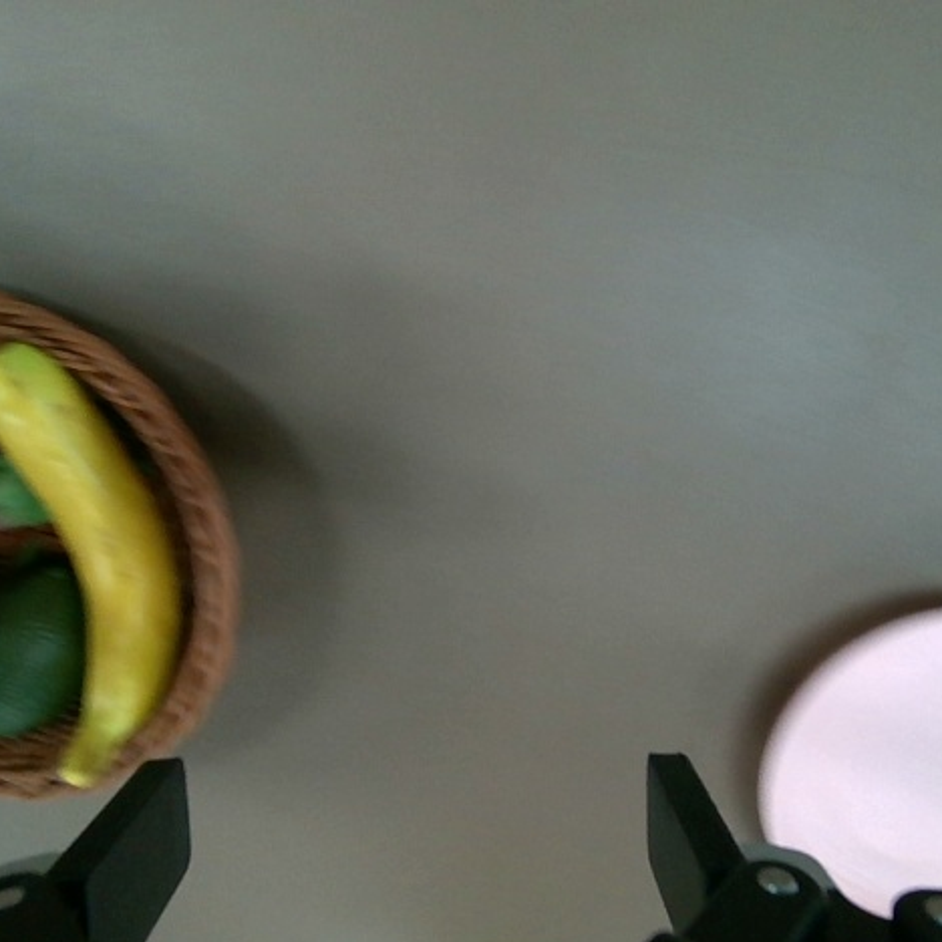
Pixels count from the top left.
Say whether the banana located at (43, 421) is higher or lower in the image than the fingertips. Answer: Higher.
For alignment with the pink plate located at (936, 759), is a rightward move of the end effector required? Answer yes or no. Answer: Yes.
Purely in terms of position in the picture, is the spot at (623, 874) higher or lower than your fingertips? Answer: Lower.
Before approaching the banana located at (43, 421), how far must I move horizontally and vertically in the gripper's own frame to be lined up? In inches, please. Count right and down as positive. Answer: [-6.5, -2.7]
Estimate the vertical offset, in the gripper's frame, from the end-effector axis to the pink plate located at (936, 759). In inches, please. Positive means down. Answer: 4.3
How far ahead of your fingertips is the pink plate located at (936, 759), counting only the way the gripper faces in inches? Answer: 8.9
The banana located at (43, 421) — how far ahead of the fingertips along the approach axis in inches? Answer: 6.6
